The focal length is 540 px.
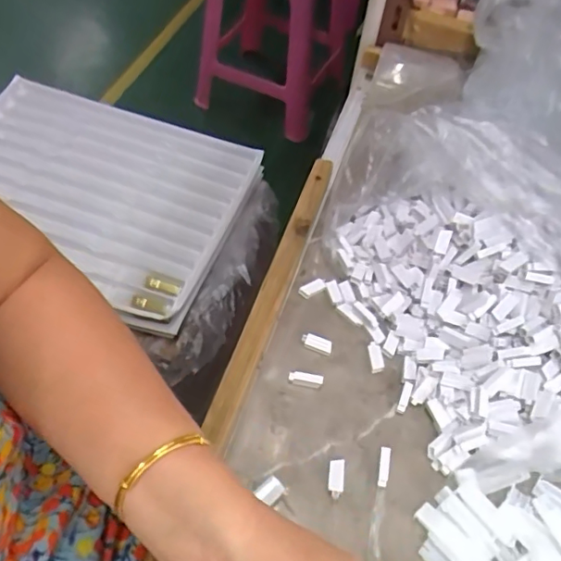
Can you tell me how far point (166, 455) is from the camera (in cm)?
27.4

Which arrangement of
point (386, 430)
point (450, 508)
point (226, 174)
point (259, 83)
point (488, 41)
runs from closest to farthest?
point (450, 508), point (386, 430), point (488, 41), point (226, 174), point (259, 83)

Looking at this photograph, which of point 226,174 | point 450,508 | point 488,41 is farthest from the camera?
point 226,174

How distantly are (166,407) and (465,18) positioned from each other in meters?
0.605

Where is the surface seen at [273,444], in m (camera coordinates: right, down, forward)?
(-0.005, 0.115, 0.382)

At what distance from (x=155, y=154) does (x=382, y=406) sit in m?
0.543

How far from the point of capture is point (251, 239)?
74.4cm

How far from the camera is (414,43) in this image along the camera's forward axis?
0.689m

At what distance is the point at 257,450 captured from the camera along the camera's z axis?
0.375 metres

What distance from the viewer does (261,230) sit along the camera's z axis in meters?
0.769

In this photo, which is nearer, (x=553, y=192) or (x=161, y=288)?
(x=553, y=192)

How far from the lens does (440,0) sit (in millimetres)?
715

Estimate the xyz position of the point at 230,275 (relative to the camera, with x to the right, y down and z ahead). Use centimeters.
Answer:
(-6.3, -0.7, 69.6)

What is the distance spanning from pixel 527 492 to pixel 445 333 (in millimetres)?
123

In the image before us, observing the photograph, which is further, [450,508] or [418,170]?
[418,170]

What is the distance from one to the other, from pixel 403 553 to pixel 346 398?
0.356 ft

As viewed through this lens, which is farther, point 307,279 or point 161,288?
point 161,288

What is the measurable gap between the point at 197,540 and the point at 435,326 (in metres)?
0.251

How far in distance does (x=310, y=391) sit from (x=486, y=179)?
225 millimetres

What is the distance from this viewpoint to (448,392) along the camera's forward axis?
397 millimetres

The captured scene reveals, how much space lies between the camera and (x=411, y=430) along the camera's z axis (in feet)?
1.307

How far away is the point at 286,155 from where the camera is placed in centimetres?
164.0

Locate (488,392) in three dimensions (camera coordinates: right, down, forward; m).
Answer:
(0.149, 0.081, 0.390)
